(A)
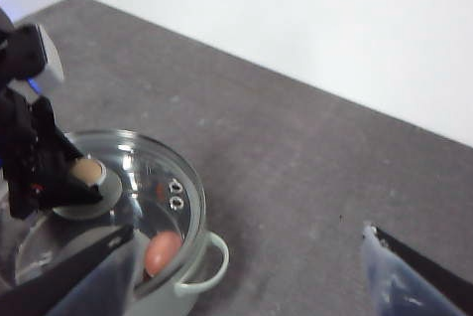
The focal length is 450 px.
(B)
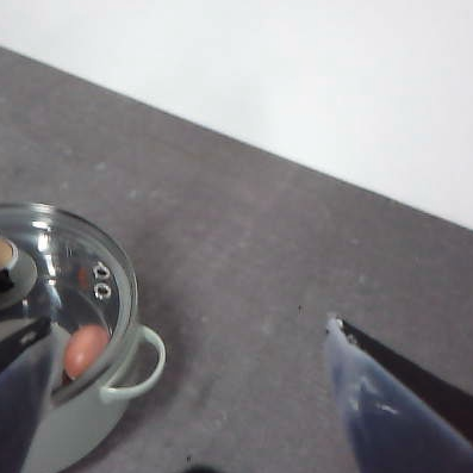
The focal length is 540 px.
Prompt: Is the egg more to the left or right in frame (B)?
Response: left

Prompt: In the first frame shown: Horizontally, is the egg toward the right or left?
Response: left

